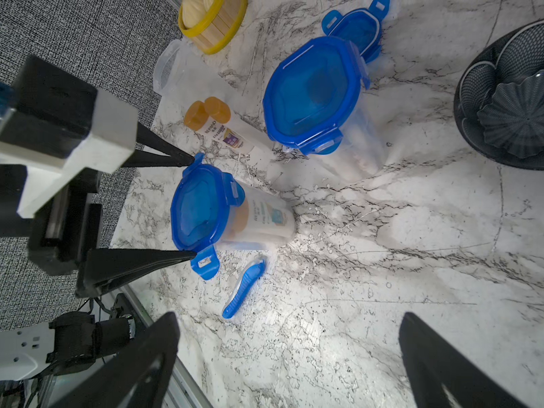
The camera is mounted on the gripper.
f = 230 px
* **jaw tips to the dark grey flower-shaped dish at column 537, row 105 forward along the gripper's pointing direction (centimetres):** 15.7
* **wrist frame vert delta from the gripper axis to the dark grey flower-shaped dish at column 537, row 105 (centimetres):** up: 6.5
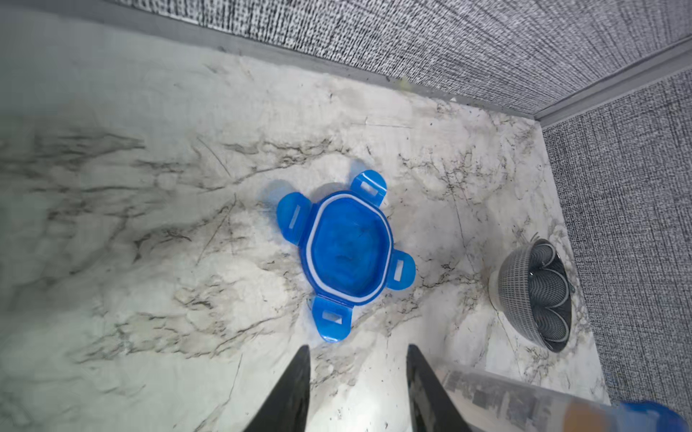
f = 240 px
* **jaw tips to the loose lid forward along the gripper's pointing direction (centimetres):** 9.8
